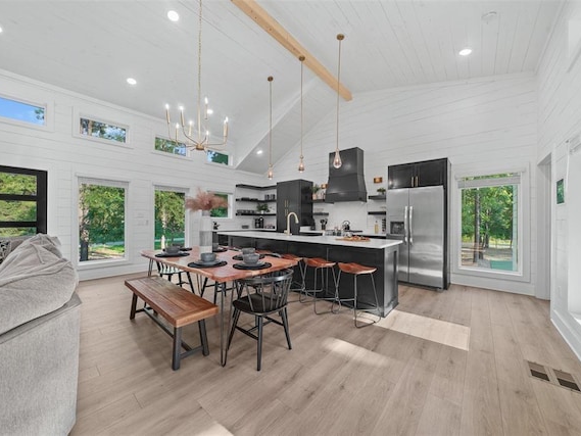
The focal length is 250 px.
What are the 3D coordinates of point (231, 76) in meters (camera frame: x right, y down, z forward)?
(-1.15, -2.75, 4.85)

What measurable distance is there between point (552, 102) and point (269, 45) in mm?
4147

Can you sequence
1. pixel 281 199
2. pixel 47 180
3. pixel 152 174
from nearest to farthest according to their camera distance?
1. pixel 47 180
2. pixel 152 174
3. pixel 281 199

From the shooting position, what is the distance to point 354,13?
11.4 feet

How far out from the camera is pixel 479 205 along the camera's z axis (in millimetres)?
4874

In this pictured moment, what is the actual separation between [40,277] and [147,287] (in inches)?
64.7

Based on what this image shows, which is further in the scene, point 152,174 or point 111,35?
point 152,174

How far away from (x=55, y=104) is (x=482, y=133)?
771 centimetres

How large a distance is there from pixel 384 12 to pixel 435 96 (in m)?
2.42

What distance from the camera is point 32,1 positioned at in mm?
2988

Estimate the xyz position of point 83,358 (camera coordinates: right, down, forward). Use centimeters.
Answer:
(-181, 123, 214)

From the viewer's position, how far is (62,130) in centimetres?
447

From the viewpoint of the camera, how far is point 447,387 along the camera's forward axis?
190 cm

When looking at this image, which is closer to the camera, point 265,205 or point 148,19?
point 148,19

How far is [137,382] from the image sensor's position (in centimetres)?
188

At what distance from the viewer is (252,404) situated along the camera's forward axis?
1.69 metres

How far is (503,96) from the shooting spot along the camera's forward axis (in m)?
4.48

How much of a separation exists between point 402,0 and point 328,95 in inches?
117

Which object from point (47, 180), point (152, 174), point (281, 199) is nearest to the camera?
point (47, 180)

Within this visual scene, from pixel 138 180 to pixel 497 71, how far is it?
714 cm

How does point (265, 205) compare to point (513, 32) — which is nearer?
point (513, 32)

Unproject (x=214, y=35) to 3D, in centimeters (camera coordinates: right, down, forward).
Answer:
(-118, -284, 388)

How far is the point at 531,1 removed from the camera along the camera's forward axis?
2.98 metres
